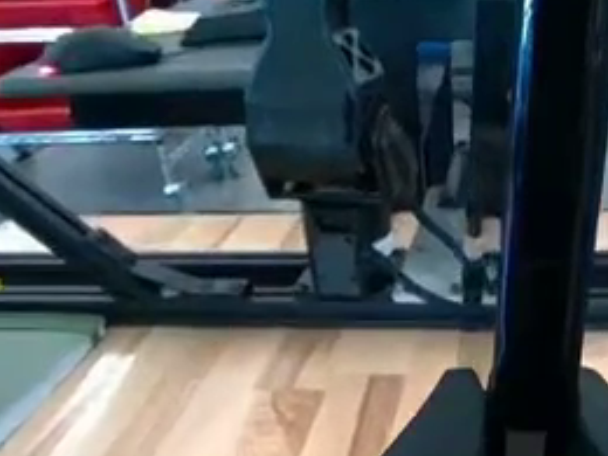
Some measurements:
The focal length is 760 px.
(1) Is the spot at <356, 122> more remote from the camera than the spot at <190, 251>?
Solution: No
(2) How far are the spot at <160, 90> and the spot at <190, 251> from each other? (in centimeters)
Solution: About 27.7 cm
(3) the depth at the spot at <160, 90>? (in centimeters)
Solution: About 79.9 cm
